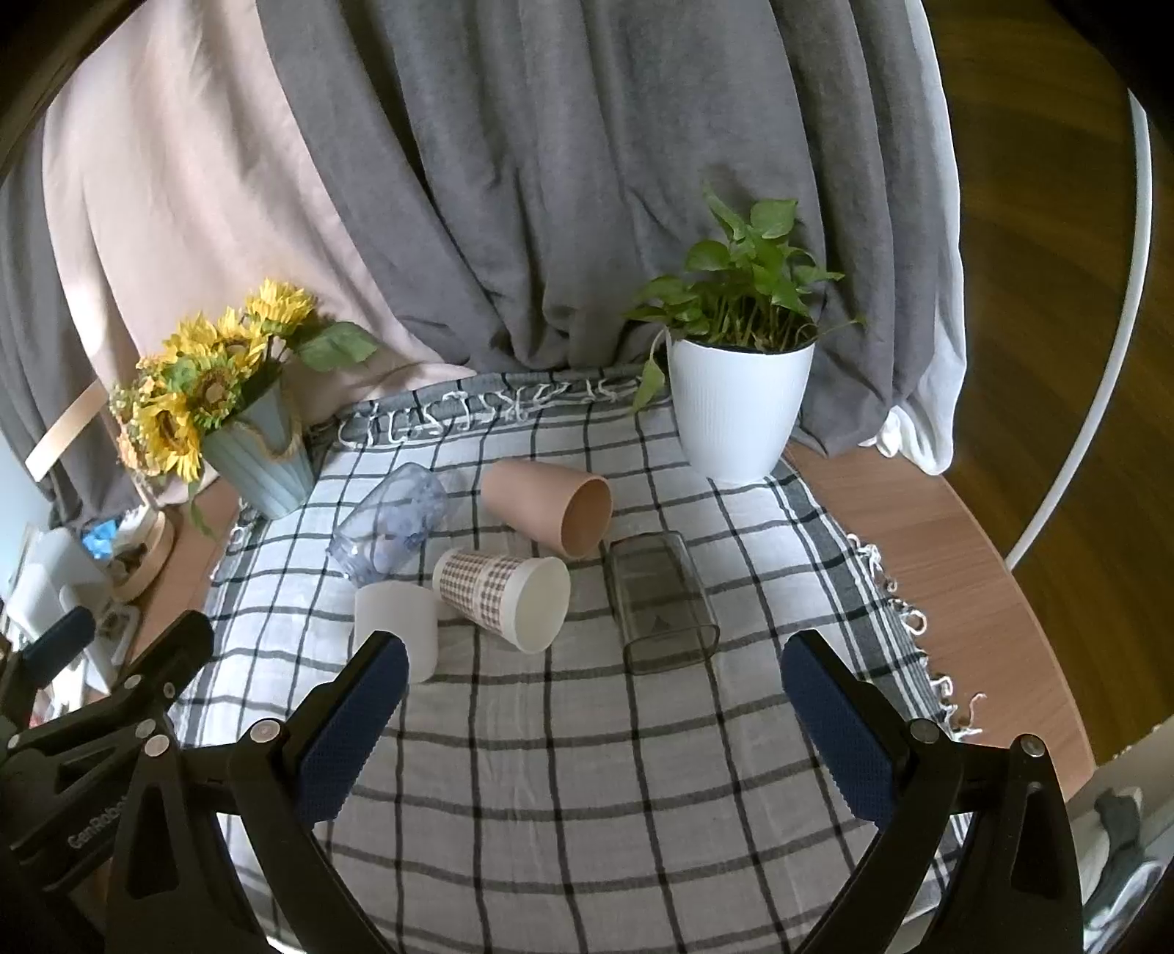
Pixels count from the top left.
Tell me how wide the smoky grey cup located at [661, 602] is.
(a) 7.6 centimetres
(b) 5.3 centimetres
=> (a) 7.6 centimetres
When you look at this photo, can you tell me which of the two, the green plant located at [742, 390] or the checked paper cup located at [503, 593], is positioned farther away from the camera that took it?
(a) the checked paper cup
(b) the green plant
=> (b) the green plant
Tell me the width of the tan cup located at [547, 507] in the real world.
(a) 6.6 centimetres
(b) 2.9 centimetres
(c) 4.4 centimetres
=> (a) 6.6 centimetres
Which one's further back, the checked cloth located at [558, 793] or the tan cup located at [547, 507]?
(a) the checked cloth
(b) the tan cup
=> (b) the tan cup
